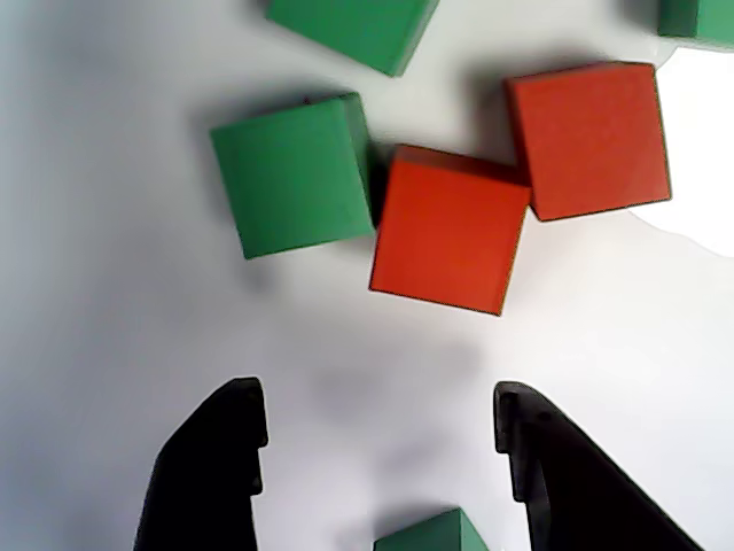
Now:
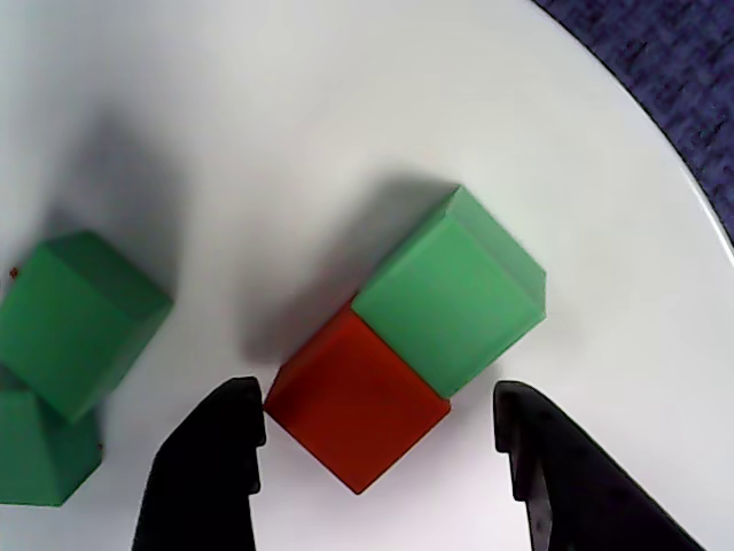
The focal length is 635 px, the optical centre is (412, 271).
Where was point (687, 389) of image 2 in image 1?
out of view
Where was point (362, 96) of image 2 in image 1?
out of view
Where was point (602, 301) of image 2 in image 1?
out of view
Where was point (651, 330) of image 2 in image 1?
out of view
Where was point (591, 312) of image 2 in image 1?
out of view
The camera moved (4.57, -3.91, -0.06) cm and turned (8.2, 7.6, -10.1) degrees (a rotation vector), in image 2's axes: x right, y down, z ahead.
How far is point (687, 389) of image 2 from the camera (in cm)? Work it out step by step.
In image 1: out of view, so can't triangulate
Estimated depth ~ 10.5 cm
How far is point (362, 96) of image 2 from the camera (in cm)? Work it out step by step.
In image 1: out of view, so can't triangulate
Estimated depth ~ 9.3 cm
